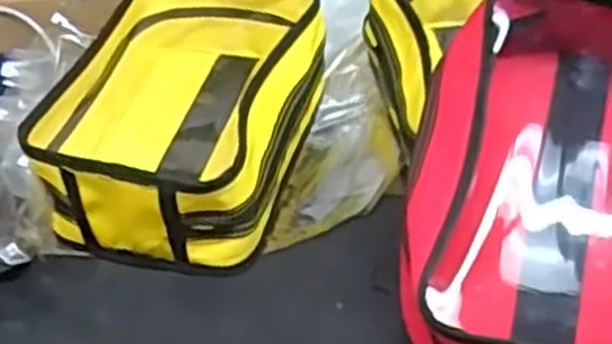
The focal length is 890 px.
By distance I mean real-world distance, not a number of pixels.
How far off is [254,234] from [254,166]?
2.02 inches

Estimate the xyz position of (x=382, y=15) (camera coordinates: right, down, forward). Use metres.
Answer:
(0.062, -0.126, 0.723)

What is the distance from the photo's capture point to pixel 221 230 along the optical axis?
60.4 centimetres

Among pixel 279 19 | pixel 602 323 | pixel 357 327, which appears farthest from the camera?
pixel 279 19

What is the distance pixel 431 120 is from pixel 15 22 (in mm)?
442

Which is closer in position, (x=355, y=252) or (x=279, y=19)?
(x=355, y=252)

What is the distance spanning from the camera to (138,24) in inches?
28.81

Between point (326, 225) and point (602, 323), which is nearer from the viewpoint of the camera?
point (602, 323)

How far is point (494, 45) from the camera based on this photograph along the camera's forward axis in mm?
543

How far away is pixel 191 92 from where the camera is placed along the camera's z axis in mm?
763

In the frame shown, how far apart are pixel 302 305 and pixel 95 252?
16.1cm

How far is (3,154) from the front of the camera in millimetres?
702

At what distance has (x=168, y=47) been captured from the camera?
0.75 metres

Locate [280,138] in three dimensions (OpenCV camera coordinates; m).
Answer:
(-0.019, -0.024, 0.653)

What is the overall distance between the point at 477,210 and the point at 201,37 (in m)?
0.34

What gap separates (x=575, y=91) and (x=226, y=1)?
13.17 inches

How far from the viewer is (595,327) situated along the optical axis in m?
0.52

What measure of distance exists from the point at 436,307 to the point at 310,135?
0.26 meters

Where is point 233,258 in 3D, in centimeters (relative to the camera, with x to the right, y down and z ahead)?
(-5.1, 6.0, 62.1)

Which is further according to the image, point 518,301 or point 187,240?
point 187,240

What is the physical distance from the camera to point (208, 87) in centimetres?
78.4

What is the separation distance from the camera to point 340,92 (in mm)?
769

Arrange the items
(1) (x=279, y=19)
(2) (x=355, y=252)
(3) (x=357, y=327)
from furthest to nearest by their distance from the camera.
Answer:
(1) (x=279, y=19), (2) (x=355, y=252), (3) (x=357, y=327)
